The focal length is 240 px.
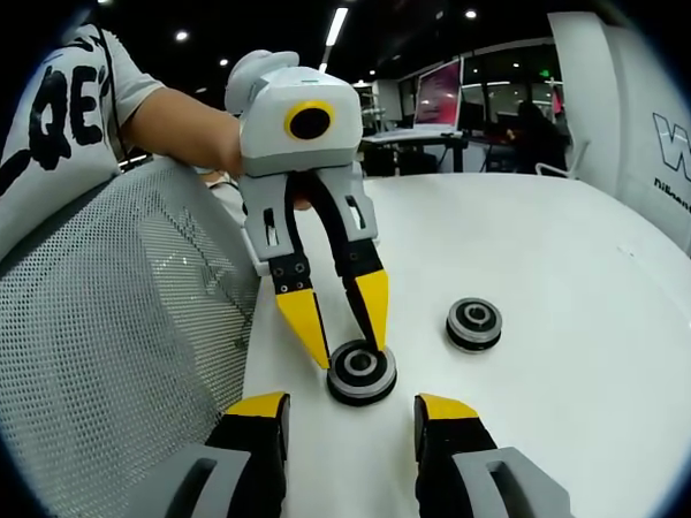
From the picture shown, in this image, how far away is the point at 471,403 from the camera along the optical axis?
11.4 centimetres

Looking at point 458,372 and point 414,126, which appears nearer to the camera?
point 458,372

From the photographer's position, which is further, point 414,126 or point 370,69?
point 370,69

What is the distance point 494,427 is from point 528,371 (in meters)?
0.05

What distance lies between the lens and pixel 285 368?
0.16 m

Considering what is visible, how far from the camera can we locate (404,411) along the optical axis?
12.0 centimetres

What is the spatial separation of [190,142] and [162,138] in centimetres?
4.6

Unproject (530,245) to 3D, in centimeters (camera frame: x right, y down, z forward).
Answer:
(24.2, -2.2, 25.3)

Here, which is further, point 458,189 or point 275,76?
point 458,189

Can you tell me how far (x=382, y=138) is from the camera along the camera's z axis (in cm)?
55.0

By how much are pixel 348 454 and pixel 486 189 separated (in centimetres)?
54.9

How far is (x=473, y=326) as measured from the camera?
0.14 m

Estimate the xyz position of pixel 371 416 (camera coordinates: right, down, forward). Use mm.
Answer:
(15, 92, 120)

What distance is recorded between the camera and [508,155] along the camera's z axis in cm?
145.5

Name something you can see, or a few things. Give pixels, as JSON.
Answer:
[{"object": "rubber ring", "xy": [363, 388]}]

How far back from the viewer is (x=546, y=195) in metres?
0.43

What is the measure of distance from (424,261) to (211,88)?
4548 millimetres

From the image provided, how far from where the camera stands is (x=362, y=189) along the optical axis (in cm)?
16.2
